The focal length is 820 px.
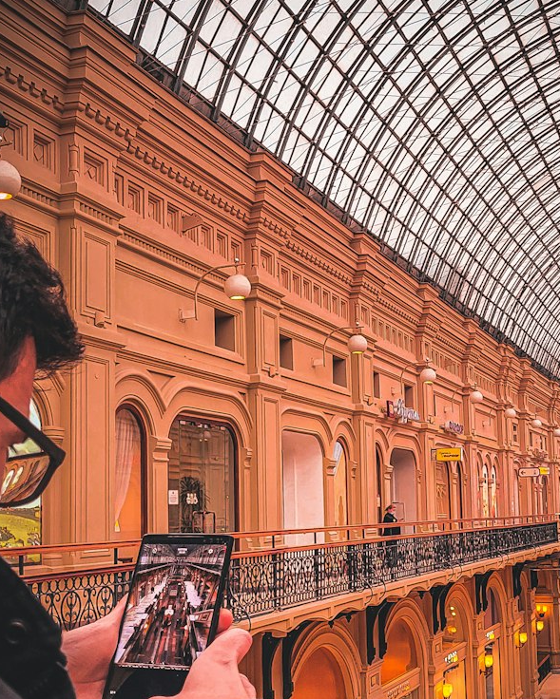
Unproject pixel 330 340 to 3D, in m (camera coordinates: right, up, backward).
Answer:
(1.41, 0.23, -22.62)

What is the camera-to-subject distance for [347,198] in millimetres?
26267

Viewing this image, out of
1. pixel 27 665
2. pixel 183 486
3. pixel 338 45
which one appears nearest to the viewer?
pixel 27 665

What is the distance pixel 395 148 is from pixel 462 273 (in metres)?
10.5

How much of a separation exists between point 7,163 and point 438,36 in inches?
851

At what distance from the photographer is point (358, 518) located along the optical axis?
73.8ft

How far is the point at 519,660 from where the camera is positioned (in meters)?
34.6

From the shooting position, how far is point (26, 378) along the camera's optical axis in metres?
1.52

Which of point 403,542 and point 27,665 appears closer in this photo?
point 27,665

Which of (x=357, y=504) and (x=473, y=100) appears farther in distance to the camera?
(x=473, y=100)

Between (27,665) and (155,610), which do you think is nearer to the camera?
(27,665)

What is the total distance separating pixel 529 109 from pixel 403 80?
10.4 metres

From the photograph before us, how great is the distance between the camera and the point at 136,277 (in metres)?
15.2

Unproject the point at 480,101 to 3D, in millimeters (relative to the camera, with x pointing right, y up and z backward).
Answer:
(7804, 9592, -32014)

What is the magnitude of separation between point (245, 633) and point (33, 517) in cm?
1105

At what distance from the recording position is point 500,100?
1301 inches

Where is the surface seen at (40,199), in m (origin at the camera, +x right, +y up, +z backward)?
(-3.67, 2.28, -12.98)

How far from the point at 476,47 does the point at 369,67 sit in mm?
6508

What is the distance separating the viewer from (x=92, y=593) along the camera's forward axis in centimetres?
1005

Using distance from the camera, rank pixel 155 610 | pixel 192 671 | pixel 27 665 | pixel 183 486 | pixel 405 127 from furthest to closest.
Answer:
pixel 405 127
pixel 183 486
pixel 155 610
pixel 192 671
pixel 27 665

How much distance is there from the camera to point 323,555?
15.4 m

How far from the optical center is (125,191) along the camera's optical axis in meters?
15.1

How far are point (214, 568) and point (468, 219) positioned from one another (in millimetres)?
36125
